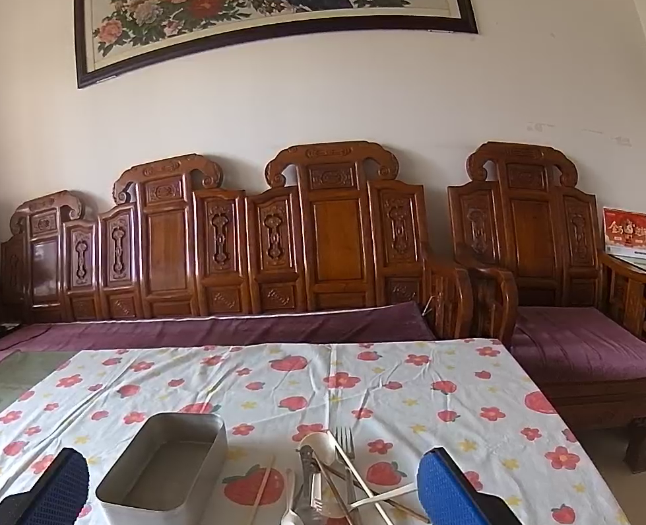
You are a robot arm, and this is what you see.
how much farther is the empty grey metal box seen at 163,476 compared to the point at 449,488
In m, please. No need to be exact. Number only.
0.4
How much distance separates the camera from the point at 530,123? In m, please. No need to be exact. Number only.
1.5
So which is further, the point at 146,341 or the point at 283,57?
point at 283,57
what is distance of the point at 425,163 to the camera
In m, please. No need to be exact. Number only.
1.6
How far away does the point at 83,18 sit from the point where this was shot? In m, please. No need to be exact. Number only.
1.5
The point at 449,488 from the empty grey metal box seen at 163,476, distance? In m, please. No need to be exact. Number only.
0.5
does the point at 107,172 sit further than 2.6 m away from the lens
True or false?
false
